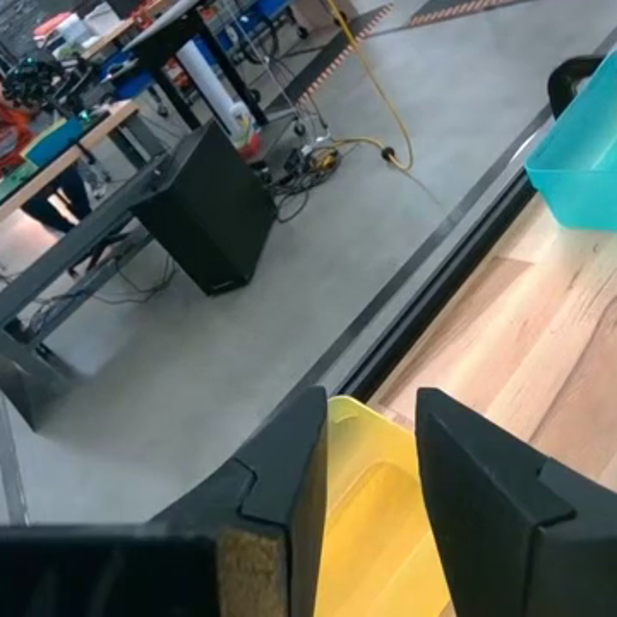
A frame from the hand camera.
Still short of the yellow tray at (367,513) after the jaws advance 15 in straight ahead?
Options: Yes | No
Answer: No
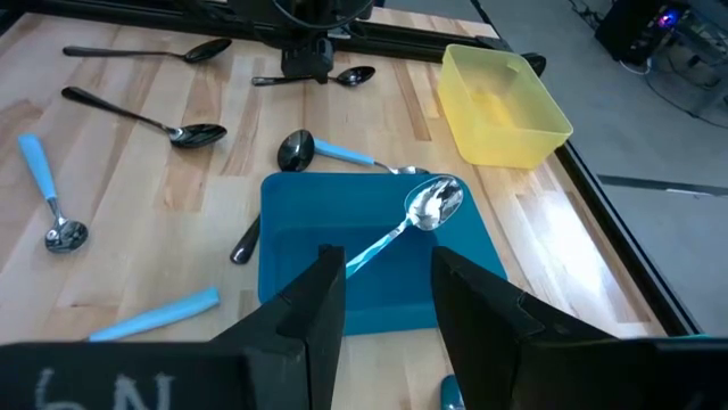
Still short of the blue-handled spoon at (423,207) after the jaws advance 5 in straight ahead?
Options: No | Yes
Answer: Yes
